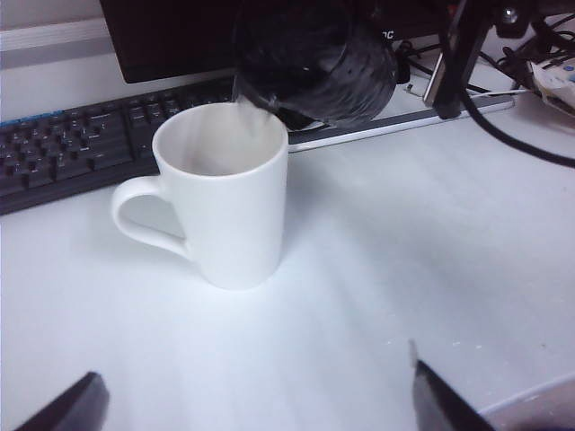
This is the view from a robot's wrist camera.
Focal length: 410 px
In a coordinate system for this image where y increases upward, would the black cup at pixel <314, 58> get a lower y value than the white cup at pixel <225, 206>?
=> no
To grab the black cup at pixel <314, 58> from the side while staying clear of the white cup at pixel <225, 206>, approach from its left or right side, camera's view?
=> right
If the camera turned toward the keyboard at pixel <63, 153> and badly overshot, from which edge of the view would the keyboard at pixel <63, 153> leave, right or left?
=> right
